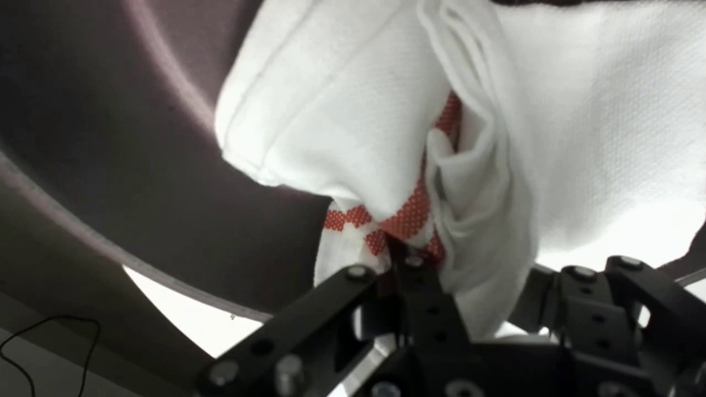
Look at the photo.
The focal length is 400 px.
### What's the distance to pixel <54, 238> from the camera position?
around 1406 mm

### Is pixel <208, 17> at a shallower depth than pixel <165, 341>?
yes

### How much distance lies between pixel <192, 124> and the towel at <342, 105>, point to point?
around 77 mm

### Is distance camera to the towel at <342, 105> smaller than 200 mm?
yes

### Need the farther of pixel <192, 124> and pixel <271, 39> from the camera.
pixel <192, 124>

